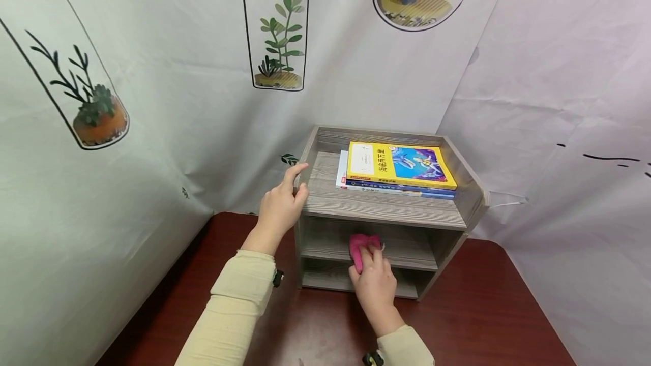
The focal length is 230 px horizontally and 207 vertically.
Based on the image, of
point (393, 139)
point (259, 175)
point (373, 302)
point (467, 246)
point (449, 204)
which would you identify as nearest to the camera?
point (373, 302)

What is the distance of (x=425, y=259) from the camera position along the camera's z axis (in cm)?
52.7

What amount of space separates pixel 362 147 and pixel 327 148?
9.4 cm

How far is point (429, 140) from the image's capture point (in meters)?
0.57

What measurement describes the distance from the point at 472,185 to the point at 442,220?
8.7cm

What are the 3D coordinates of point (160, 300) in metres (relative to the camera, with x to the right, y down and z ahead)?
(-0.407, 0.312, 0.561)

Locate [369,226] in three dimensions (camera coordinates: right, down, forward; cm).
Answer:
(9.9, 12.2, 59.6)

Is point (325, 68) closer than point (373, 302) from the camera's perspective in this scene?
No

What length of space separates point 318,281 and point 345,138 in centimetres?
42.6

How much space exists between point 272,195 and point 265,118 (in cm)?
27.3

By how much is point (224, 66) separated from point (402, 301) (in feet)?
2.41

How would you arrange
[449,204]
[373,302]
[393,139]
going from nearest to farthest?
[373,302] → [449,204] → [393,139]

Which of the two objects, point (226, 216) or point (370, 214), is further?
point (226, 216)

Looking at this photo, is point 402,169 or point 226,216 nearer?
point 402,169

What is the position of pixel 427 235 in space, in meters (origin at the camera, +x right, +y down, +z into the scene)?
(0.239, 0.142, 0.578)

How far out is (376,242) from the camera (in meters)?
0.52

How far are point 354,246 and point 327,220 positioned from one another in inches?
5.13

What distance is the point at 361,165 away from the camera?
19.90 inches

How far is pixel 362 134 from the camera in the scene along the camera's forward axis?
1.920 feet

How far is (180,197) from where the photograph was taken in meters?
0.54

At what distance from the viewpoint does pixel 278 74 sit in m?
0.50

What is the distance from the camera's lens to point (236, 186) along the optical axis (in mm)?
729

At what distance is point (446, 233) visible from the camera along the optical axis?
485mm
